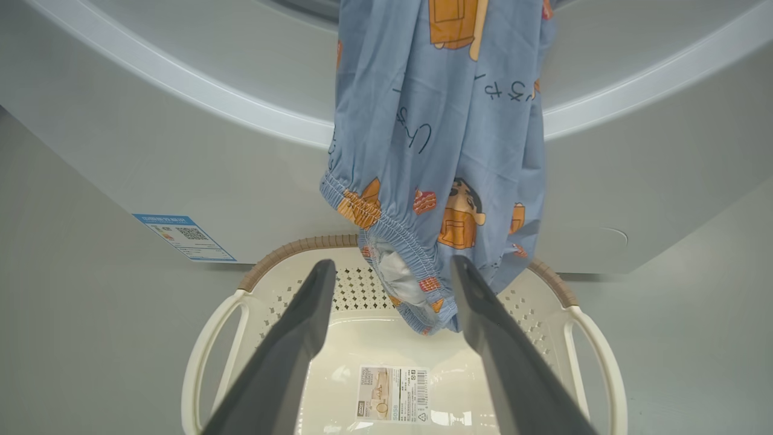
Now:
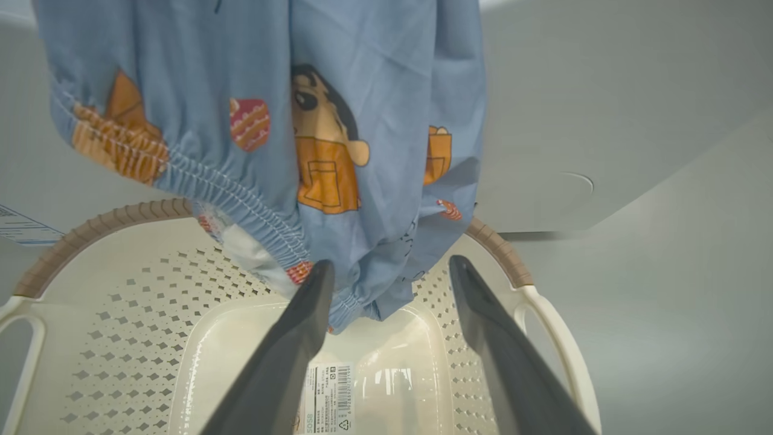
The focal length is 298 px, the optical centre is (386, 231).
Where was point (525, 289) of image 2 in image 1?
[572, 308]
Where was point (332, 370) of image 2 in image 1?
[413, 372]
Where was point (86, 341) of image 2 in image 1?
[262, 326]
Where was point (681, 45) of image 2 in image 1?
[674, 148]
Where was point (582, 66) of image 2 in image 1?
[606, 160]
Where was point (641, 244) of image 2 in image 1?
[685, 289]
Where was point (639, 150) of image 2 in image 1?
[659, 210]
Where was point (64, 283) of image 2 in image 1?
[262, 284]
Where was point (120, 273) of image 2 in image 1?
[287, 281]
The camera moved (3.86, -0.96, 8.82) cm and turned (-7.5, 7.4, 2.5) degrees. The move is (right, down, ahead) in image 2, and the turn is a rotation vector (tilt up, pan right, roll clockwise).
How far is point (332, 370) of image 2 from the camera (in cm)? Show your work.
In image 1: (413, 372)
Lens distortion: small
Without the rotation = (413, 372) rotated by (7.5, -7.4, -2.5) degrees = (379, 326)
Parallax in x = 379 - 332 = 47 px
Pixels from centre = 379 - 386 = -7 px
Depth = (focal length * move right - pixels from centre * move ahead) / parallax = (298 * 3.86 - (-7) * 8.82) / 47 = (1150.28 - (-61.74)) / 47 = 1212.02 / 47 = 25.8 cm
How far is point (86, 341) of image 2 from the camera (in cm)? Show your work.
In image 1: (262, 326)
Lens distortion: too large to triangulate
Depth ≈ 17.0 cm
